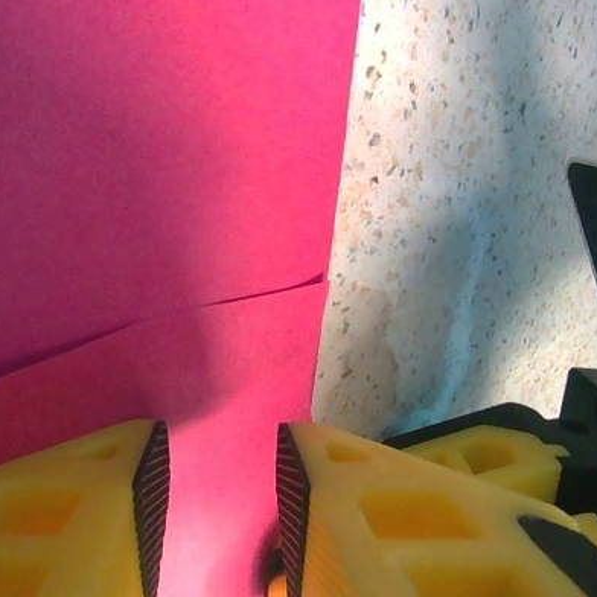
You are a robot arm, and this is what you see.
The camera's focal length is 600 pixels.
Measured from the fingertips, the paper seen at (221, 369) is 0.012 m away.
